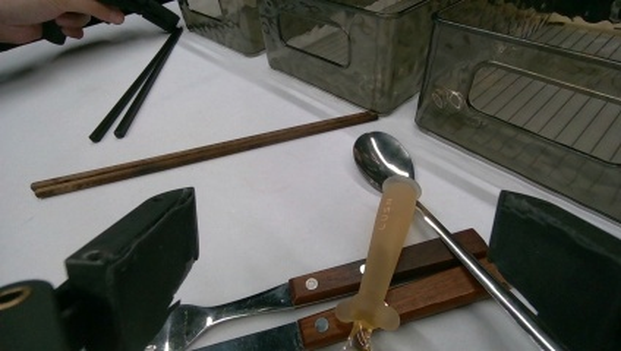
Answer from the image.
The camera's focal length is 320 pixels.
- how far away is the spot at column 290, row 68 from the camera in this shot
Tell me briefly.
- The spot at column 290, row 68 sits about 292 mm away.
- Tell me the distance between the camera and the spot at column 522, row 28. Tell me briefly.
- Somewhere near 308 mm.
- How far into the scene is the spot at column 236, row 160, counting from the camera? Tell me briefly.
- Its depth is about 225 mm.
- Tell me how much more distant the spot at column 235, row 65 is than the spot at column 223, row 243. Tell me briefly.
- The gap is 155 mm.
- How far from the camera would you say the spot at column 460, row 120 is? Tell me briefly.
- It's about 199 mm away.
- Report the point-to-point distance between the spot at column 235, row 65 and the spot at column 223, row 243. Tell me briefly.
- ~221 mm
